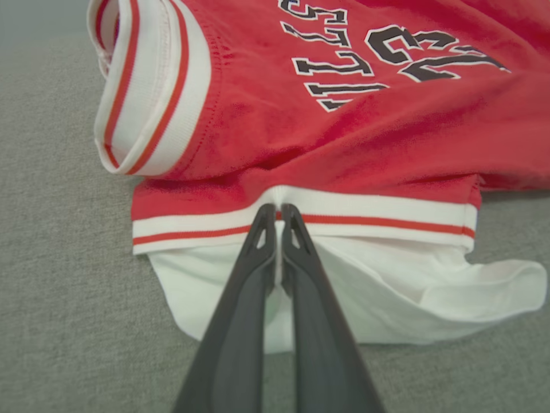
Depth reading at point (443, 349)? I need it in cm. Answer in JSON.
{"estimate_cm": 11.6}
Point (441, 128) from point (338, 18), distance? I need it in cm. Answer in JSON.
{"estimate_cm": 14.3}
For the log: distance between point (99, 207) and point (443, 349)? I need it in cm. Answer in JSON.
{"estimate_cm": 17.3}
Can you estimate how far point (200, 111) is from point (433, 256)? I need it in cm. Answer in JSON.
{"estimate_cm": 11.5}
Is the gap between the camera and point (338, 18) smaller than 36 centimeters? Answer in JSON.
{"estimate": true}
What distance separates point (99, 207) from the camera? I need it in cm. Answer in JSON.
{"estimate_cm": 14.3}
